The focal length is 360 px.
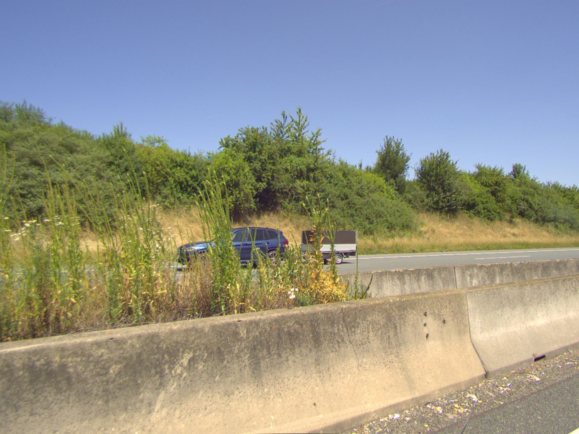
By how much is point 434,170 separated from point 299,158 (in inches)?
726

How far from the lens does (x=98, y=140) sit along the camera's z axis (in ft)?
94.1

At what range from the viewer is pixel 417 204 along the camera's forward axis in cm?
3782

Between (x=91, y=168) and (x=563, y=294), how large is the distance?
25.0m

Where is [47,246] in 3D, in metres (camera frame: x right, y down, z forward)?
(-1.50, 0.17, 2.26)

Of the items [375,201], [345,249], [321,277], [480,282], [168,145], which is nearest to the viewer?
[480,282]

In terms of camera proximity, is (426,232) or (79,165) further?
(426,232)

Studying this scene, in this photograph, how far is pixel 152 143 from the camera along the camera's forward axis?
28848mm

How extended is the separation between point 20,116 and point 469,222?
4291 centimetres

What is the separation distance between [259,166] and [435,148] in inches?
966

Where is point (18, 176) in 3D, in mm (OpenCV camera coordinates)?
(-15357, -2211, 20813)

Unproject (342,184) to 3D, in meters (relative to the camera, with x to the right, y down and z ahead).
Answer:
(4.96, -2.94, 33.30)

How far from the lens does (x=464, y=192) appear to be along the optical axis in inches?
1741

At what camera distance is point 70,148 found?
972 inches

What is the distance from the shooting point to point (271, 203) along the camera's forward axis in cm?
3028

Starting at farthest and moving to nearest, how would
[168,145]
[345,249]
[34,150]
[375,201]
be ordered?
[375,201] → [168,145] → [34,150] → [345,249]

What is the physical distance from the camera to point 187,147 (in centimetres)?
2855

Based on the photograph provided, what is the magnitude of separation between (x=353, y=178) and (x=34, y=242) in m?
33.8

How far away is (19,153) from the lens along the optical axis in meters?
22.2

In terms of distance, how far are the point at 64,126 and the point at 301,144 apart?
62.5ft

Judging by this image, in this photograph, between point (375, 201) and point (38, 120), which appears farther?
point (375, 201)

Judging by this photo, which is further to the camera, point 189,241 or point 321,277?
point 321,277

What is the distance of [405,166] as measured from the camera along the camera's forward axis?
40.0 m
